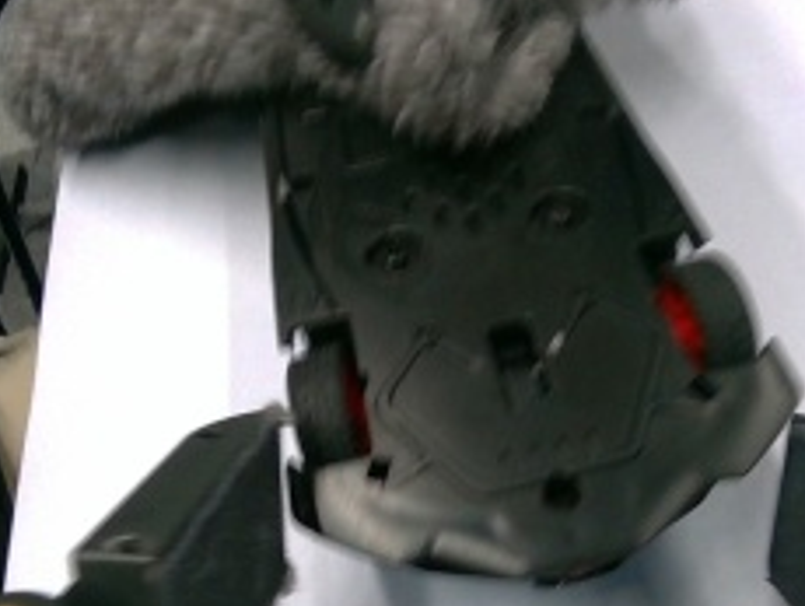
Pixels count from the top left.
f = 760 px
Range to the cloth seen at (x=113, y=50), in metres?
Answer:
It's roughly 0.163 meters from the lens.
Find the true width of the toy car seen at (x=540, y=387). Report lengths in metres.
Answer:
Approximately 0.056 meters.
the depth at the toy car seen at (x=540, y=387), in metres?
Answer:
It's about 0.089 meters away.
